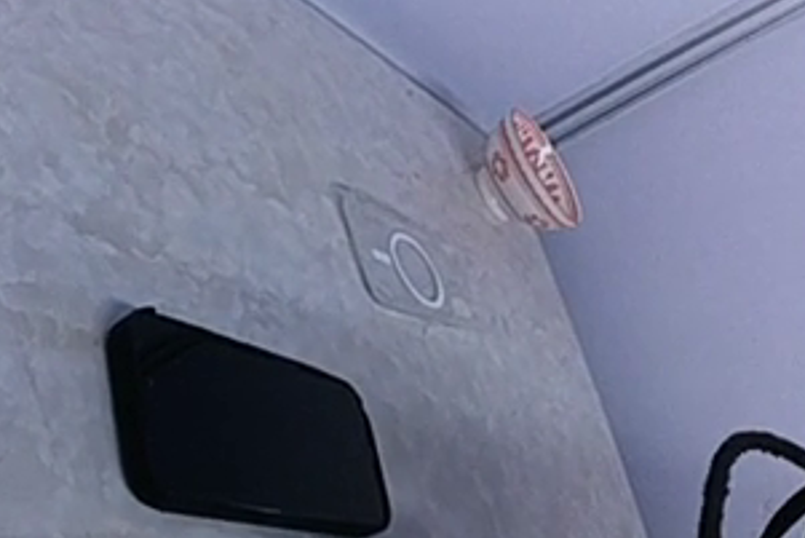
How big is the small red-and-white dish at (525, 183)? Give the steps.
Actual span ≈ 9.6 cm
Edges: (496, 126), (547, 229)
Span in pixels = √((547 − 496)² + (229 − 126)²) = 115 px
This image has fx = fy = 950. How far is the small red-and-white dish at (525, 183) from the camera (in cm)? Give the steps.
Distance = focal length × actual span ÷ span in pixels = 950 × 9.6 ÷ 115 = 79.3 cm
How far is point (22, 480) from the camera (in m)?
0.279
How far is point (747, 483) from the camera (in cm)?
80.7
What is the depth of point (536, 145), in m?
0.808
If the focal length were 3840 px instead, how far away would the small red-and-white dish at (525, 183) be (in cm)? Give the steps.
Distance = focal length × actual span ÷ span in pixels = 3840 × 9.6 ÷ 115 = 320.6 cm
